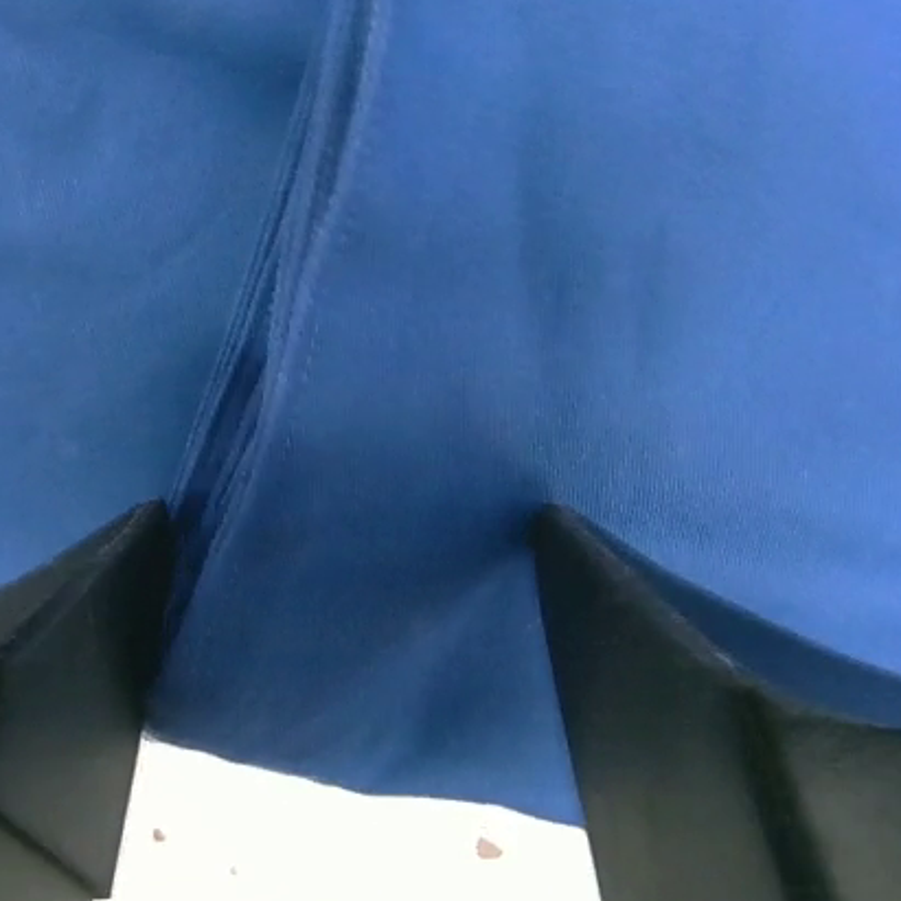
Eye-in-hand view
how far to the blue cloth at (373,220) from the fingertips
(Unit: millimetres) -> 54
